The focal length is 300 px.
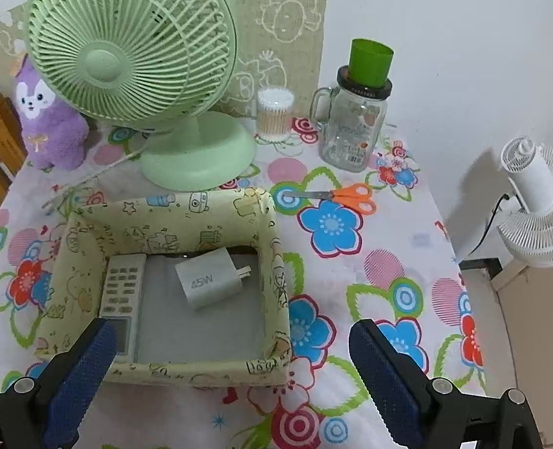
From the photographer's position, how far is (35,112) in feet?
1.050

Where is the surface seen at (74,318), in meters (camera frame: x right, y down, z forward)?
(-0.176, 0.083, 0.213)

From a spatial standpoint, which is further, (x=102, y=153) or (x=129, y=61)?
(x=102, y=153)

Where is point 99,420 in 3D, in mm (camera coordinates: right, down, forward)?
(-168, 195, 211)

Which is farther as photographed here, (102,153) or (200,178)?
(102,153)

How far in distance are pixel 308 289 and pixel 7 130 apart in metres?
0.576

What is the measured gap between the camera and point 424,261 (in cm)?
35.3

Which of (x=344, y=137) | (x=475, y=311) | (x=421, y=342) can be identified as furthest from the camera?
(x=475, y=311)

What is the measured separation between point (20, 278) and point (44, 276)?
45mm

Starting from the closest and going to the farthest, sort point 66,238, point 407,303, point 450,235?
point 66,238 < point 407,303 < point 450,235

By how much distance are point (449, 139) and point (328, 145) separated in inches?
14.39

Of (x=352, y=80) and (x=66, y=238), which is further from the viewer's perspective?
(x=352, y=80)

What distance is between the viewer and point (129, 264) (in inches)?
11.33

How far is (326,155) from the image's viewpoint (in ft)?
1.396

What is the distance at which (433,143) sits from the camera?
1.920ft

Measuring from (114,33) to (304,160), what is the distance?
1.032 feet

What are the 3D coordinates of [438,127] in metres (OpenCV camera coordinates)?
(0.349, -0.205, 0.547)

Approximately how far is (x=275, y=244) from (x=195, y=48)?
6.65 inches

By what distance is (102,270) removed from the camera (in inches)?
11.05

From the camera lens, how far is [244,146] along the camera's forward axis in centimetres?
42.6

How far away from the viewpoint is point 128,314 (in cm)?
25.6

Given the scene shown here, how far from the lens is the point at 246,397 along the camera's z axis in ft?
0.815

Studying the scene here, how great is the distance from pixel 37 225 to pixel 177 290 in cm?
25.7
